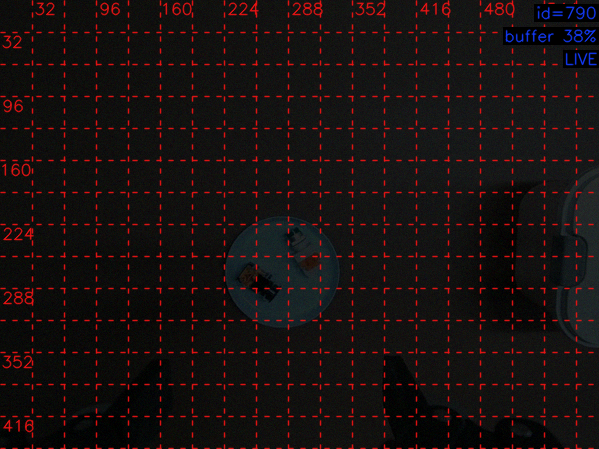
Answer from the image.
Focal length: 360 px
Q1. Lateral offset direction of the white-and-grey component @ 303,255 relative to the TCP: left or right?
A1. right

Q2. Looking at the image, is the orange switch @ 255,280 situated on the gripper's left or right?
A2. left

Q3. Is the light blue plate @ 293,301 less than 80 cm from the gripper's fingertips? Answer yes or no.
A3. Yes

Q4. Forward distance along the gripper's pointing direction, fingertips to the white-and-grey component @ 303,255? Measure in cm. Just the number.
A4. 40.5

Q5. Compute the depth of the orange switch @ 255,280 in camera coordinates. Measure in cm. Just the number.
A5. 57.6

